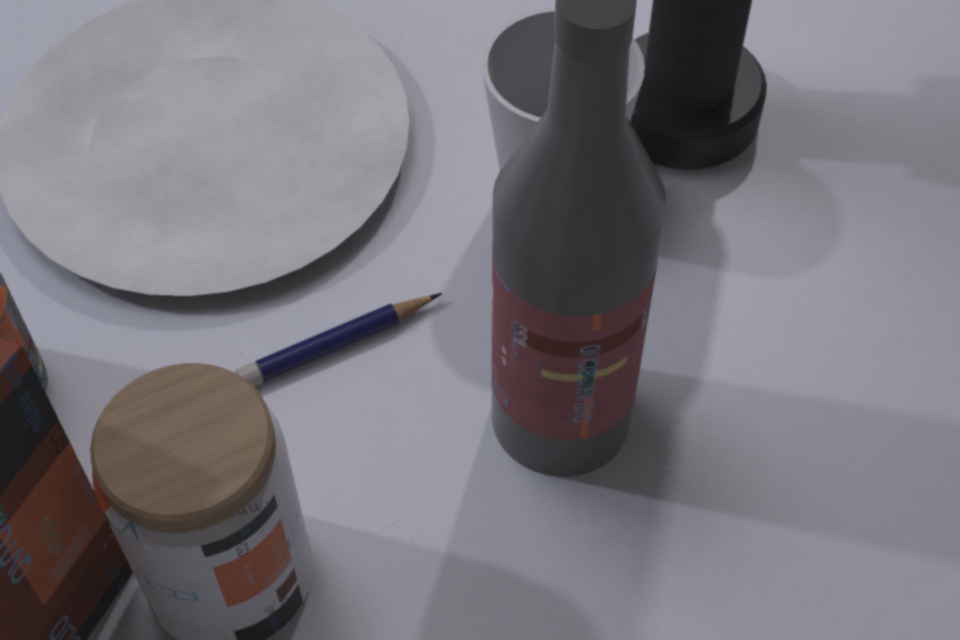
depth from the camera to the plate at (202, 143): 0.878 m
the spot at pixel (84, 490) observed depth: 0.638 m
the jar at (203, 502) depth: 0.584 m
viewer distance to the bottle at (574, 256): 0.594 m
